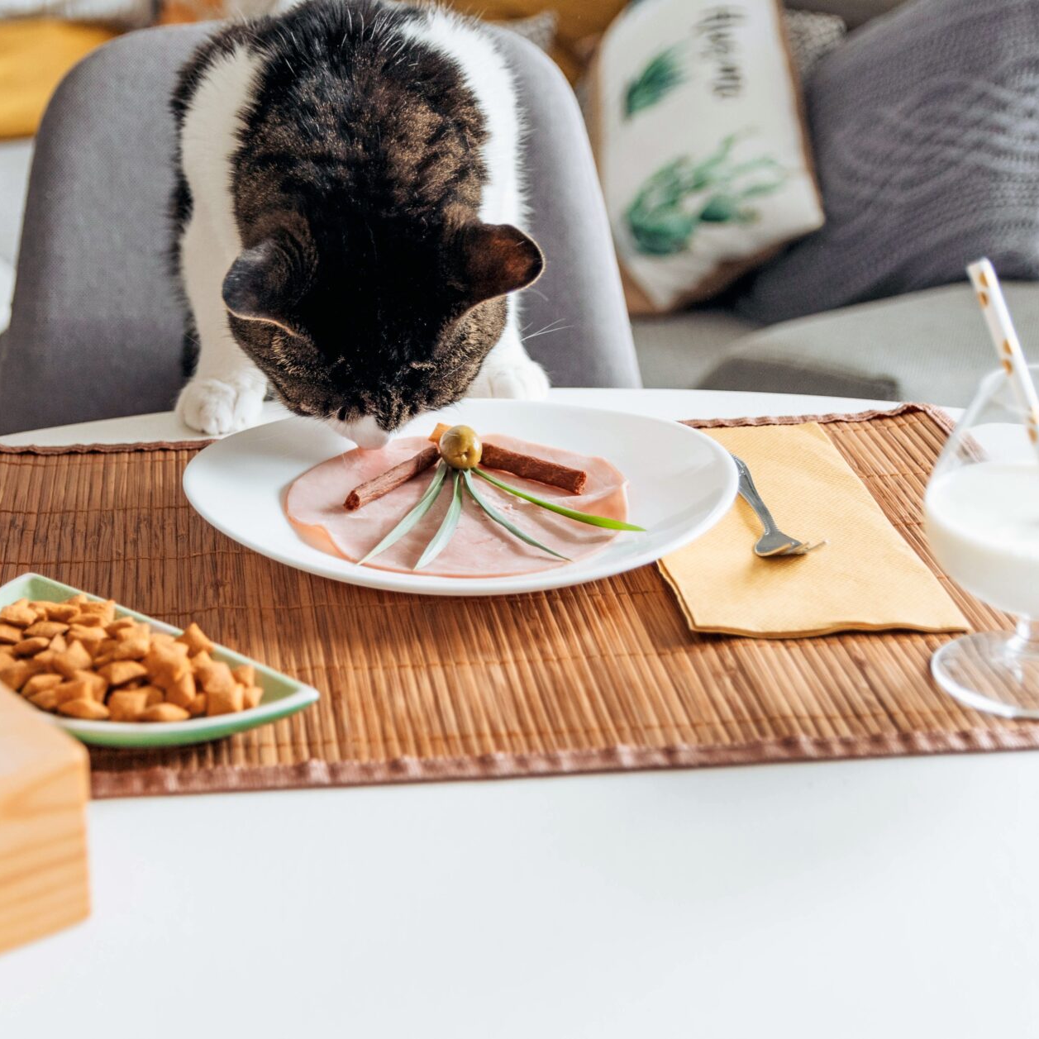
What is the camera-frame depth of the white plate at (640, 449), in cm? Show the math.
Opposite edges: (184, 493), (738, 493)
Actual span across the view: about 37.7 cm
Apparent span = 738 - 184 = 554 px
Focal length: about 1320 px
Distance = focal length * actual span / apparent span = 1320 * 37.7 / 554 = 89.8 cm
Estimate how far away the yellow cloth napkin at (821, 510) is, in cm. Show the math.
Opposite edges: (659, 568), (930, 568)
Actual span across the view: about 16.7 cm
Apparent span = 930 - 659 = 271 px
Distance = focal length * actual span / apparent span = 1320 * 16.7 / 271 = 81.3 cm
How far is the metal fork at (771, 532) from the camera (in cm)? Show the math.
Opposite edges: (731, 456), (823, 546)
Actual span across the view: about 8.2 cm
Apparent span = sqrt((823 - 731)^2 + (546 - 456)^2) = 129 px
Distance = focal length * actual span / apparent span = 1320 * 8.2 / 129 = 83.9 cm
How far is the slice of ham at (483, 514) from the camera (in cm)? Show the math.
Opposite edges: (284, 505), (627, 505)
Actual span across the view: about 22.2 cm
Apparent span = 627 - 284 = 343 px
Distance = focal length * actual span / apparent span = 1320 * 22.2 / 343 = 85.4 cm
